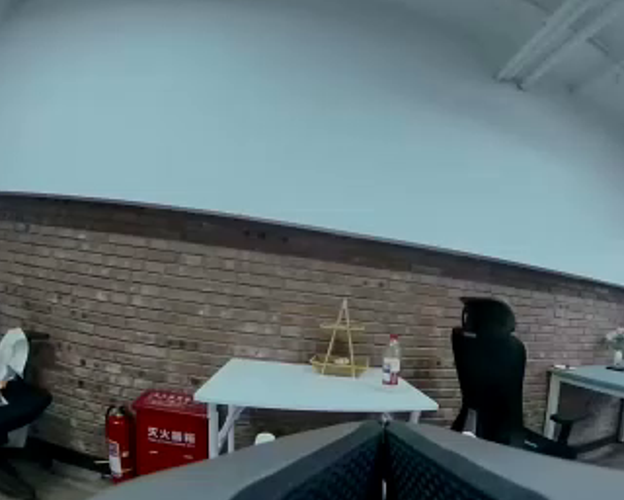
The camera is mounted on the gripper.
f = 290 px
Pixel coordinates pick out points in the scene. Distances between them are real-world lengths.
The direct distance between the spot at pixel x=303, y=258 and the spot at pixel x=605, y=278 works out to 2.2 meters.
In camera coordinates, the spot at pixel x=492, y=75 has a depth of 1.7 meters.
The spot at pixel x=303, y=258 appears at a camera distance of 1.5 meters.
